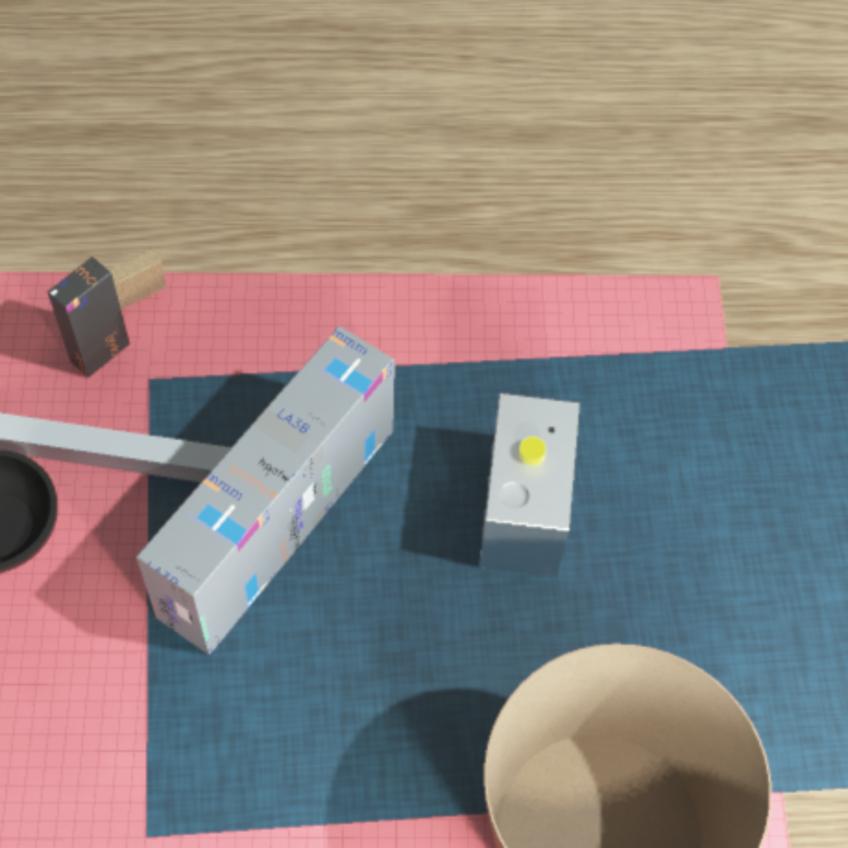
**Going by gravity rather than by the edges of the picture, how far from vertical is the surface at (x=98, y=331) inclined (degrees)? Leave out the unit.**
0

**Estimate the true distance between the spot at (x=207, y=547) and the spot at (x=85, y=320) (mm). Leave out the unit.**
214

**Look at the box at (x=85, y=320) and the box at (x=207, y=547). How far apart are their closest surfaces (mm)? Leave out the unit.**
153

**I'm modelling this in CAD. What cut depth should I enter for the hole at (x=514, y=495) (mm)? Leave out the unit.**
3

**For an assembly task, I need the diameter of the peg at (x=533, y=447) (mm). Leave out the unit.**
17

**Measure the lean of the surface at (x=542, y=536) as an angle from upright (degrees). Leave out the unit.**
1

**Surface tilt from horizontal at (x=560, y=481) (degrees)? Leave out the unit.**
0

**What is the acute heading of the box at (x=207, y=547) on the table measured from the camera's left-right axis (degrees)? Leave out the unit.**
55

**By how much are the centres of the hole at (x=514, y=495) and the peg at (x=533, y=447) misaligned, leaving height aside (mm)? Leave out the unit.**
33

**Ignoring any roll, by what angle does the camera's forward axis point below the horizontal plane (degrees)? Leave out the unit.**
61

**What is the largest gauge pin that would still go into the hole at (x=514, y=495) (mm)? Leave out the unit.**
19

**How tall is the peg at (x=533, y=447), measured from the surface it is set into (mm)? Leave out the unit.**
8

